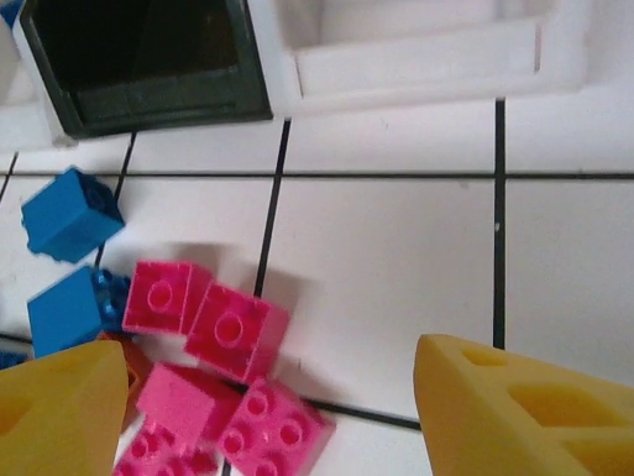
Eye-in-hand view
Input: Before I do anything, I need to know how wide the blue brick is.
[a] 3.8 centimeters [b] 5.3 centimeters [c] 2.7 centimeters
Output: b
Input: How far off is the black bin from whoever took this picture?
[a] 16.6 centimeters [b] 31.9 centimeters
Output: b
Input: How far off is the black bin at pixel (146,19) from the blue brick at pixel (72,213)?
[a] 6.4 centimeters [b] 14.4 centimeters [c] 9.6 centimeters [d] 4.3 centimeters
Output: b
